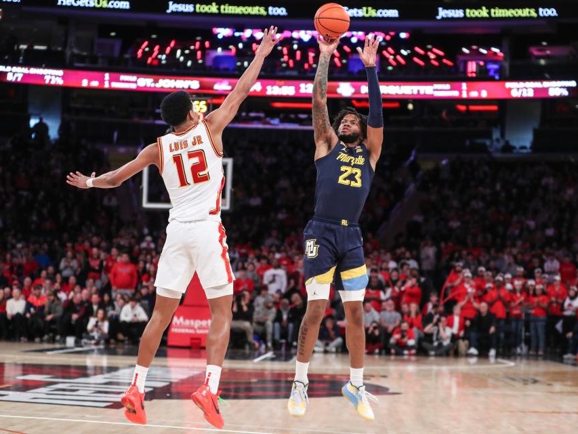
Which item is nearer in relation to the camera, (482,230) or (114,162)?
(482,230)

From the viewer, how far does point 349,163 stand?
7.26 meters

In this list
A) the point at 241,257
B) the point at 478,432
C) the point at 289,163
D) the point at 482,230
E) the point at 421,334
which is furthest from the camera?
the point at 289,163

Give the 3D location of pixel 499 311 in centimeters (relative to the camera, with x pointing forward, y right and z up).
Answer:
(1864, 480, -216)

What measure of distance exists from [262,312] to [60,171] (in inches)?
514

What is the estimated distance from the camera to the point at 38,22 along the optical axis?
34.3 m

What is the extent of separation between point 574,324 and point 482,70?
1377 cm

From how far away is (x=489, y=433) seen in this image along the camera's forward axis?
764 centimetres

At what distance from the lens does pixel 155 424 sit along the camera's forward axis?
765 cm

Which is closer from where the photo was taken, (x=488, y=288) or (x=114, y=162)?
(x=488, y=288)

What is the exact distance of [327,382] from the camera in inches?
462

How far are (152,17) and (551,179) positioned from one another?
1582 cm

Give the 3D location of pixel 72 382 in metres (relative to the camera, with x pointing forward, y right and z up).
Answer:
(10.56, -2.79, -2.13)

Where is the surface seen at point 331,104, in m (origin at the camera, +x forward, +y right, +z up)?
(36.29, 1.89, 4.97)

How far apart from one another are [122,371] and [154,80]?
61.2 ft

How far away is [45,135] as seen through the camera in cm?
3097

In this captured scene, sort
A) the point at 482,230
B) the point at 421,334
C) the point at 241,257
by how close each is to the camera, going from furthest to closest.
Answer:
the point at 482,230, the point at 241,257, the point at 421,334

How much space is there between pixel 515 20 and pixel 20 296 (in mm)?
19838

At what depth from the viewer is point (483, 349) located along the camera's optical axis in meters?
18.7

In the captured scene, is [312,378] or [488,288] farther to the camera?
[488,288]

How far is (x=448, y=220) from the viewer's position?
27.4m

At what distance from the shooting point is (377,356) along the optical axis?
1743 centimetres

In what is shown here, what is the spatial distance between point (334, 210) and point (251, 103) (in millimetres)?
30491
